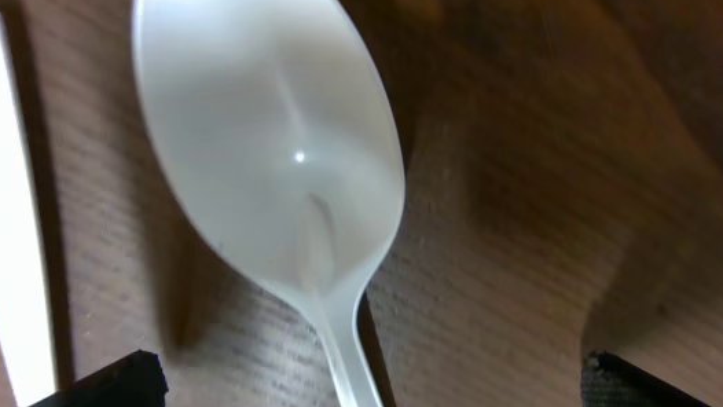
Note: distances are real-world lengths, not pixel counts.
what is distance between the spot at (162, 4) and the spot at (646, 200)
Around 9.1cm.
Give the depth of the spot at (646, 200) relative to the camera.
Around 8.4cm.
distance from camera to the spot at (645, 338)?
Around 9.7cm.
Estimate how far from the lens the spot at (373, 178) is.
Around 7.8cm.
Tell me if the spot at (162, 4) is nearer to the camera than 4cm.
No.
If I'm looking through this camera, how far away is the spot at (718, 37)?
Around 7.3cm.
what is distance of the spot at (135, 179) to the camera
Around 8.4cm.
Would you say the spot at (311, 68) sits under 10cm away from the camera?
Yes.
